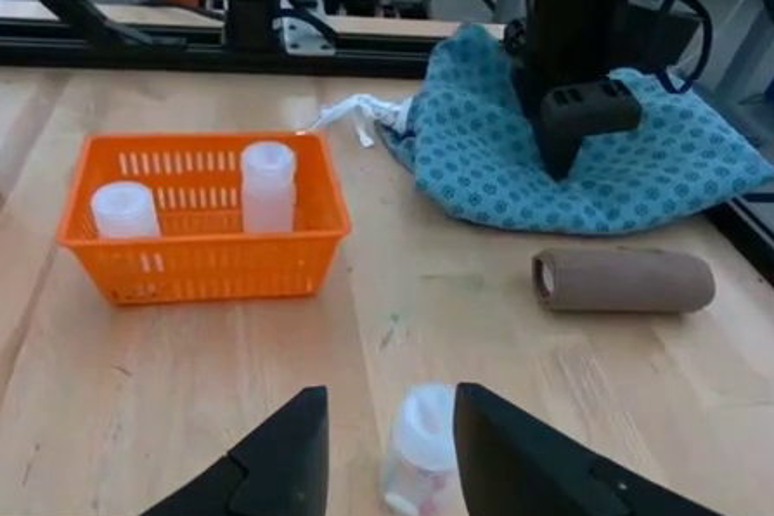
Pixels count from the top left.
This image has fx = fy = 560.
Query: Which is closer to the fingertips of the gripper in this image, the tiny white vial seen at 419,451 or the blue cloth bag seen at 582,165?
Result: the tiny white vial
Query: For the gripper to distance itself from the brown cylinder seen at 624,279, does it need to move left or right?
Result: left
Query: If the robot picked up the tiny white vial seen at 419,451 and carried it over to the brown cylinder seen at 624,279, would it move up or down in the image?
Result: up
